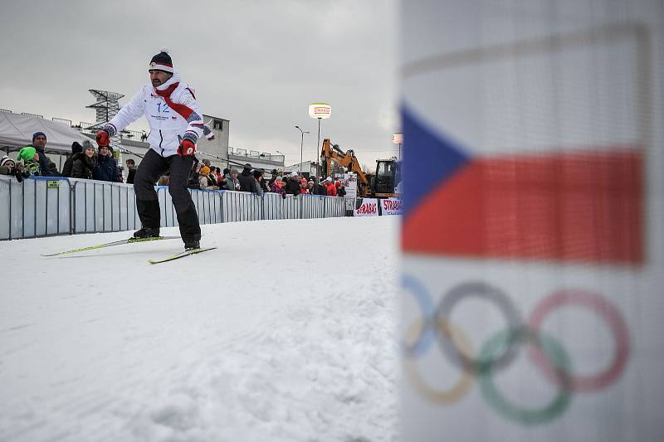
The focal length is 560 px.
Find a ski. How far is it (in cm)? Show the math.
Pixel: (114, 243)
Edges: (41, 255), (178, 236)
Size in the image = √((178 - 41)² + (255 - 236)²) = 138 px
Real size ≈ 120.0 cm
Depth = focal length × real size / size in the image = 560 × 120.0 / 138 = 487.0 cm
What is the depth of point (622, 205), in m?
0.901
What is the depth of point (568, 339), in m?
0.934
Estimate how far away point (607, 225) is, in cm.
91.1
